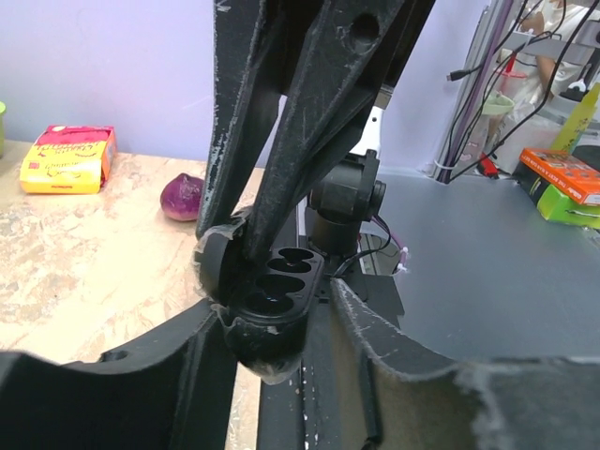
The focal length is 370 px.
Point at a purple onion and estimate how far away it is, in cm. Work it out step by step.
Location: (182, 194)
Opposite edges: (178, 220), (183, 174)
Size in pixels = √((183 - 178)² + (220 - 174)²) = 46 px
Actual size ≈ 6.5 cm
Distance from the camera = focal length × actual size / size in pixels = 370 × 6.5 / 46 = 52.3 cm
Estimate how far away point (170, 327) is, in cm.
9.2
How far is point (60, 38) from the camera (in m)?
0.594
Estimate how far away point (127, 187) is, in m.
0.580
